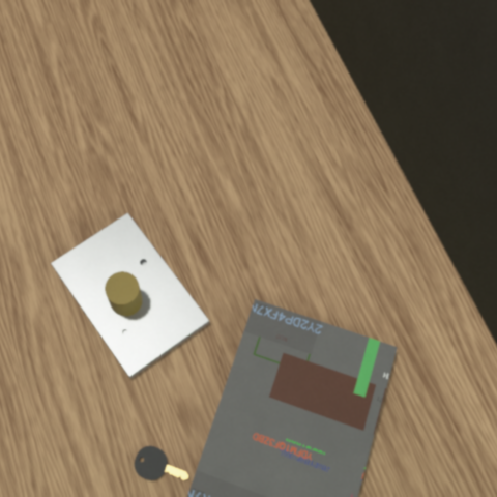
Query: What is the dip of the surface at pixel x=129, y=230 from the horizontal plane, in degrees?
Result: 0
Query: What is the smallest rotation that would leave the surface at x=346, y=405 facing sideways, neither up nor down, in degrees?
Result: 90
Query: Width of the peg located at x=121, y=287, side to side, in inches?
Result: 1
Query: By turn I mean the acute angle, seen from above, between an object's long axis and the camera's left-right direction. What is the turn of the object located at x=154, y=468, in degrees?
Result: 18
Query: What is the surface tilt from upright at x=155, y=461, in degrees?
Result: 90
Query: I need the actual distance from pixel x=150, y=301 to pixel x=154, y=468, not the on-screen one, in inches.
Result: 6
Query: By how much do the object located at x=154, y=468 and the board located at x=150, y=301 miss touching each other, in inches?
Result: 2
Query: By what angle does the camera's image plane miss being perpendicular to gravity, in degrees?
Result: 21
